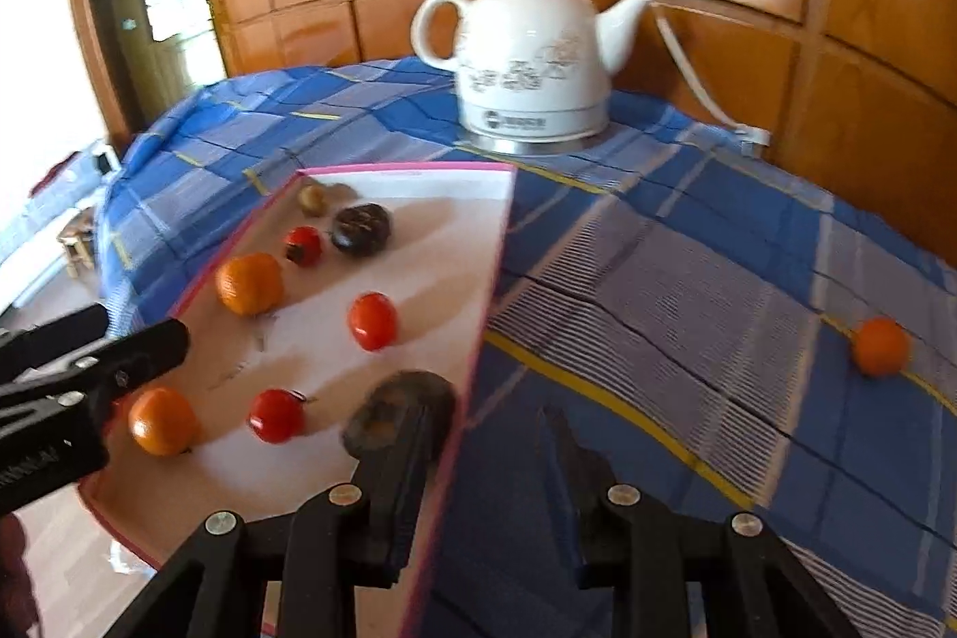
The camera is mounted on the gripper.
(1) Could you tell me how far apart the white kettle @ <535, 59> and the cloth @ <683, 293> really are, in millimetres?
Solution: Around 220 mm.
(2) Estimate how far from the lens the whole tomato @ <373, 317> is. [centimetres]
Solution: Around 20 cm.
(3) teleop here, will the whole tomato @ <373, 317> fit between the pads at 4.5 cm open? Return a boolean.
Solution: True
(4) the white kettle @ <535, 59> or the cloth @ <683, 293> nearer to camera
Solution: The cloth.
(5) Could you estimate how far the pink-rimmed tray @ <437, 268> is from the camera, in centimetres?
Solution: Around 26 cm.
